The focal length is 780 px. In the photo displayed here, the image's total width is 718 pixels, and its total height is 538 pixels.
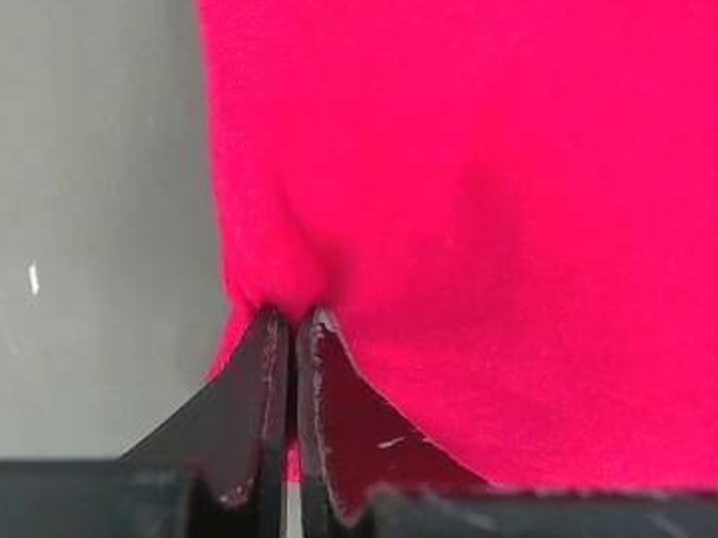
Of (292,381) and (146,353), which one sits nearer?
(292,381)

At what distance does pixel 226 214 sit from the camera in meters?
0.137

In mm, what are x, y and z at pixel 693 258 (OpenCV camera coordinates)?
(64, -2, 155)

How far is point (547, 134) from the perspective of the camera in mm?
145

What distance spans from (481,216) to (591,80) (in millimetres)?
31

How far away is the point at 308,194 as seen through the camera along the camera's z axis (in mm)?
140

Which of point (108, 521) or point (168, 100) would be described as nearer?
point (108, 521)

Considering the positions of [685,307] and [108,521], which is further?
[685,307]

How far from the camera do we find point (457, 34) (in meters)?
0.137

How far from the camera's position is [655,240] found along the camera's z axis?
6.02 inches

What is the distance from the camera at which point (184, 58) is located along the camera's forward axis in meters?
0.138

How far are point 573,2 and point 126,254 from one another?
0.308 ft

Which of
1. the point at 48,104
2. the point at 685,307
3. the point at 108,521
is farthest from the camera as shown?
the point at 685,307

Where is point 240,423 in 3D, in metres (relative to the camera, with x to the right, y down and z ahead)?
(-0.014, 0.018, 0.089)

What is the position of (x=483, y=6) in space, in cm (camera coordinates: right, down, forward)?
(2.2, -4.6, 13.7)

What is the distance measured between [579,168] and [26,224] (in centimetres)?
10.4

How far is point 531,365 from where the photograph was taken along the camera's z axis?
15.5 centimetres

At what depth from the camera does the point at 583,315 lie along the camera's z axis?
15.4cm

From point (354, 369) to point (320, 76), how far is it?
55mm

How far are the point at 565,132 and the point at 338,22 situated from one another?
4.6cm

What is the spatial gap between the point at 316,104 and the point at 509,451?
7.8cm

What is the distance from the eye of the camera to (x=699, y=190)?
15.2 cm

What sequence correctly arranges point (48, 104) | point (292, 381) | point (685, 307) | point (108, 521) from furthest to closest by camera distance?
point (685, 307), point (48, 104), point (292, 381), point (108, 521)
